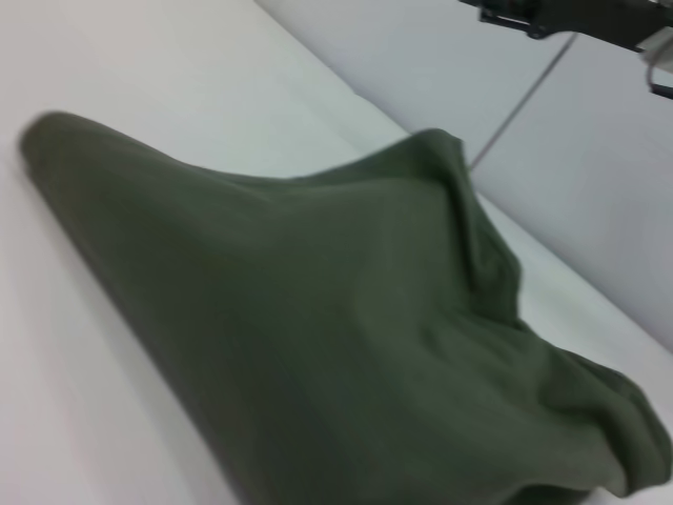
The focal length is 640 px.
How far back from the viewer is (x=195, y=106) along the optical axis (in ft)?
1.483

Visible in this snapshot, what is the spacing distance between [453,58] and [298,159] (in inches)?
16.57

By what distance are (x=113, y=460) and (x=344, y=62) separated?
79.9 centimetres

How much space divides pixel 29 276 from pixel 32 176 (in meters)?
0.067

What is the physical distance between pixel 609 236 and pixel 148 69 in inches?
22.17

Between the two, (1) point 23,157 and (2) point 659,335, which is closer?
(1) point 23,157

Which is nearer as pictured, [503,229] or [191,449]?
[191,449]

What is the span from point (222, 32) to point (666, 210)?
1.745 ft

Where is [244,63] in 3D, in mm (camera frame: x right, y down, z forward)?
(-84, -191, 637)

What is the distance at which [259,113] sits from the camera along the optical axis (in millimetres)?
534

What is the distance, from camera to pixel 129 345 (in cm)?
22.2

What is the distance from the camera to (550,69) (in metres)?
0.774

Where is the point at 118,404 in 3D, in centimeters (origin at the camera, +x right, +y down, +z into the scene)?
(-6.5, 4.5, 19.8)

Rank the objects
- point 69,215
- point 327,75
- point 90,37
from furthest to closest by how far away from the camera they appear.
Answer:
point 327,75
point 90,37
point 69,215

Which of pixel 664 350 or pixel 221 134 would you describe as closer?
pixel 221 134

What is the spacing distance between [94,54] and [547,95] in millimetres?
554

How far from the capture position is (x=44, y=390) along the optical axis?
0.186 metres

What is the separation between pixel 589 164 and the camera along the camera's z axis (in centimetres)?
76.6

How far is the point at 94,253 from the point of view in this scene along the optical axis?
0.818ft

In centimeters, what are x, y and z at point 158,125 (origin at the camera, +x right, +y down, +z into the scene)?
(-10.3, -7.9, 38.6)

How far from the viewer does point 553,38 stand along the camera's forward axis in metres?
0.769

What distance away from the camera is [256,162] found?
0.435 m

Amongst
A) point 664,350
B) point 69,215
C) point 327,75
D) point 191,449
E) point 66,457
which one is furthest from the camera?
point 327,75
